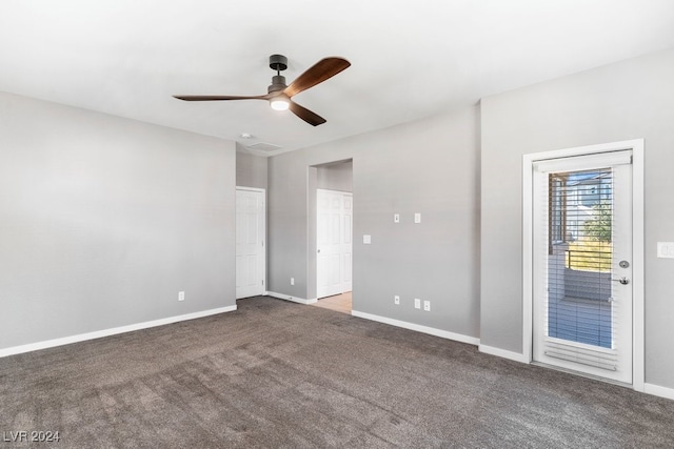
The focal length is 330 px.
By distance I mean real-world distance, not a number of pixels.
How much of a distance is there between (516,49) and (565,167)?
3.93 feet

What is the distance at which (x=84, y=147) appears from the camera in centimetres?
385

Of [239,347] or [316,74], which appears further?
[239,347]

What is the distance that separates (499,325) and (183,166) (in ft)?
14.7

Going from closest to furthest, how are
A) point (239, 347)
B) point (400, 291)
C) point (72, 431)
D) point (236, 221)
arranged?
point (72, 431)
point (239, 347)
point (400, 291)
point (236, 221)

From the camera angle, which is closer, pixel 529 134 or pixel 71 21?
pixel 71 21

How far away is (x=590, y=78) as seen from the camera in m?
2.90

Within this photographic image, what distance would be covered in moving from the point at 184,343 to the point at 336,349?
5.71ft

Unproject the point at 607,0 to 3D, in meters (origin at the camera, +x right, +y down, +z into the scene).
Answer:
(1.66, -1.38, 2.03)

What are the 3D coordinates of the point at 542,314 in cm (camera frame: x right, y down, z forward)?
(199, 88, 319)

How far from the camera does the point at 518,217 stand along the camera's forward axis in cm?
329

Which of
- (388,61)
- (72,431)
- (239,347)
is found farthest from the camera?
(239,347)

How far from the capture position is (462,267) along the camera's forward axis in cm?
385

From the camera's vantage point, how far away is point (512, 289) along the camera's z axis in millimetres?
3326

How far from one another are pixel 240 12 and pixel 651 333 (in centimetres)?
388

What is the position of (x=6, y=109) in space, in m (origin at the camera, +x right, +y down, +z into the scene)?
(-3.39, -1.18, 3.38)

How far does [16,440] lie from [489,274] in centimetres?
397

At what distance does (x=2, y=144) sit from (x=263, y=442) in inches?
153

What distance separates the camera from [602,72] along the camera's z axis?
284 cm

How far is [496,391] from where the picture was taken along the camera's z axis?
2.67 meters

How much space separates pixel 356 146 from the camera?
493 centimetres

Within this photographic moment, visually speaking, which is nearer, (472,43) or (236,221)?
(472,43)

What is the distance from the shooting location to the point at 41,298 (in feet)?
11.7
